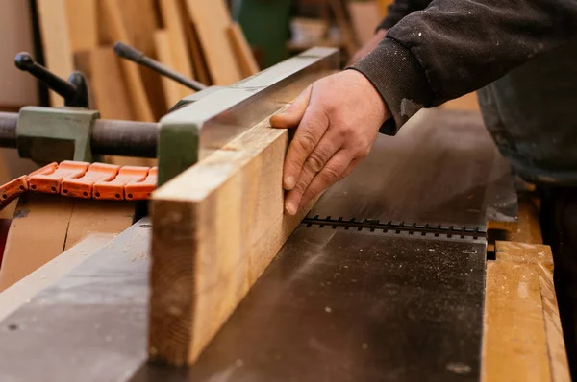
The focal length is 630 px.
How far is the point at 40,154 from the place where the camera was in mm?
1501

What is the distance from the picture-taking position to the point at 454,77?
3.73ft

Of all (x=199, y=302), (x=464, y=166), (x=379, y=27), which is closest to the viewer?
(x=199, y=302)

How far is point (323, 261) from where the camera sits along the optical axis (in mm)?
1078

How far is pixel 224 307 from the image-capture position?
34.0 inches

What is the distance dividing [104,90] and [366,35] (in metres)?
2.90

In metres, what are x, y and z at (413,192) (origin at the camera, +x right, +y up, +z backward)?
(0.30, 0.00, -1.51)

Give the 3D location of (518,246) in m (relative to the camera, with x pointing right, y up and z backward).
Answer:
(0.48, -0.12, -1.31)

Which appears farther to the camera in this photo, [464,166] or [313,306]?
[464,166]

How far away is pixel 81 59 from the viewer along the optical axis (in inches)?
103

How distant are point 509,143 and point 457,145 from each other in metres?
0.22

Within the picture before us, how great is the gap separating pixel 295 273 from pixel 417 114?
58.9 inches

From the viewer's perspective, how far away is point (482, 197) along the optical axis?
151 centimetres

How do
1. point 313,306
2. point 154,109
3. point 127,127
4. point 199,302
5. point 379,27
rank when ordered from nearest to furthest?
point 199,302
point 313,306
point 127,127
point 379,27
point 154,109

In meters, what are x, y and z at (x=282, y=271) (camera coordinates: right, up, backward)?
(-0.01, -0.13, -1.04)

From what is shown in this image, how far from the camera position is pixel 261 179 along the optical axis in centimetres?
96

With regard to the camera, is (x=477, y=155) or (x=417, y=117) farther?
(x=417, y=117)

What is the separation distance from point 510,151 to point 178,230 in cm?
132

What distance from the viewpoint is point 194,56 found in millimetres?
3221

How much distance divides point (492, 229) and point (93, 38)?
1.97 metres

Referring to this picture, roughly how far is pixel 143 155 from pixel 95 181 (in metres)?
0.22

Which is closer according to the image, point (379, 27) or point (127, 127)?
point (127, 127)

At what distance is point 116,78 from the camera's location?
2820mm
